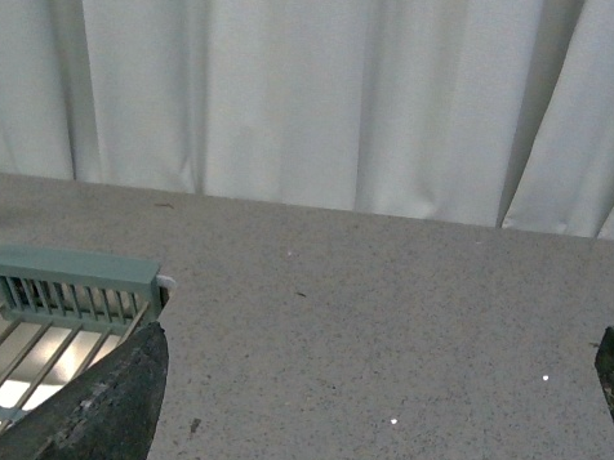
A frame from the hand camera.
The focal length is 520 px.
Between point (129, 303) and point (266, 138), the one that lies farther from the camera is point (266, 138).
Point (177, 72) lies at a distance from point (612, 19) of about 48.1 centimetres.
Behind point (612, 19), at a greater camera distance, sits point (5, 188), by 19.8 centimetres.
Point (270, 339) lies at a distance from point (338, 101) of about 29.2 centimetres.
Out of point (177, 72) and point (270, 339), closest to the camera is point (270, 339).
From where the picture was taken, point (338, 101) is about 60.7 centimetres away.
